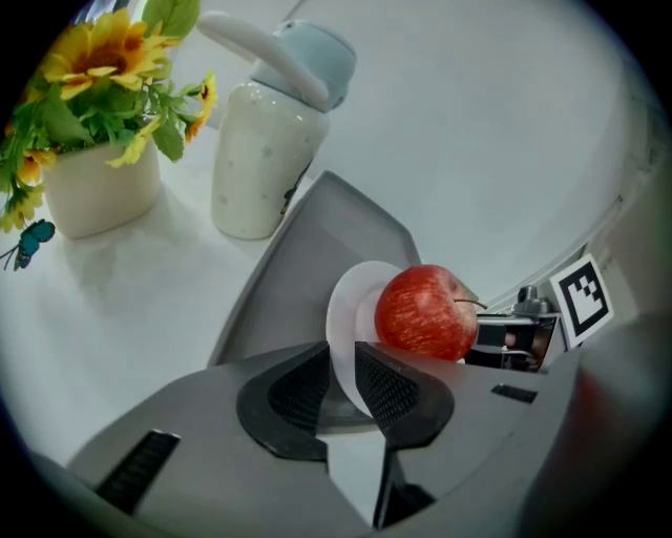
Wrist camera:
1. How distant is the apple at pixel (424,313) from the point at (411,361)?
1.8 inches
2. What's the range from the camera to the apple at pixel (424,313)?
4.1 inches
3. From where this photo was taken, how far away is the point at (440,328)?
3.9 inches
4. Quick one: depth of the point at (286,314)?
4.7 inches
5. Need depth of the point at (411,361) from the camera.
2.7 inches
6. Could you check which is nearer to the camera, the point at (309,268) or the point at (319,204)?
The point at (309,268)
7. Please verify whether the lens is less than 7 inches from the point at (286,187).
Yes
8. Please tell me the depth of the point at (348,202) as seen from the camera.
11.4 inches
